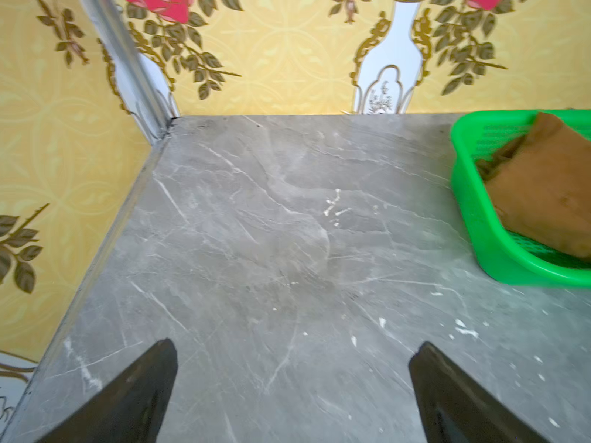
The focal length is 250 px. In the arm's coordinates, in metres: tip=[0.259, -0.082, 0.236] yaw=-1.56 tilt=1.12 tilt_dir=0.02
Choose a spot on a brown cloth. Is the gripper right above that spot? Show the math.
Brown cloth: at (564, 189)
Where the gripper would land: (296, 396)
Error right in the picture ≈ 0.358 m
Error up in the picture ≈ 0.202 m
Picture right, in the arm's axes = (cos(yaw), sin(yaw)) = (cos(-1.56), sin(-1.56)) = (0.011, -1.000)
Picture up, in the arm's axes = (-sin(yaw), cos(yaw)) = (1.000, 0.011)
Move = error right · picture right + error up · picture up = 0.358 · (0.011, -1.000) + 0.202 · (1.000, 0.011) = (0.206, -0.356) m
Target = tip + move = (0.259, -0.082) + (0.206, -0.356) = (0.465, -0.438) m
Length of the move = √(0.206² + (-0.356)²) = 0.411 m
Lined up (within 0.02 m)? 0.411 ≥ 0.02, so no
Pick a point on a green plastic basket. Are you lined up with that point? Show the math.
Green plastic basket: at (517, 260)
Where the gripper would land: (296, 396)
Error right in the picture ≈ 0.243 m
Error up in the picture ≈ 0.107 m
Picture right, in the arm's axes = (cos(yaw), sin(yaw)) = (cos(-1.56), sin(-1.56)) = (0.011, -1.000)
Picture up, in the arm's axes = (-sin(yaw), cos(yaw)) = (1.000, 0.011)
Move = error right · picture right + error up · picture up = 0.243 · (0.011, -1.000) + 0.107 · (1.000, 0.011) = (0.110, -0.242) m
Target = tip + move = (0.259, -0.082) + (0.110, -0.242) = (0.369, -0.324) m
Length of the move = √(0.110² + (-0.242)²) = 0.266 m
Lined up (within 0.02 m)? 0.266 ≥ 0.02, so no
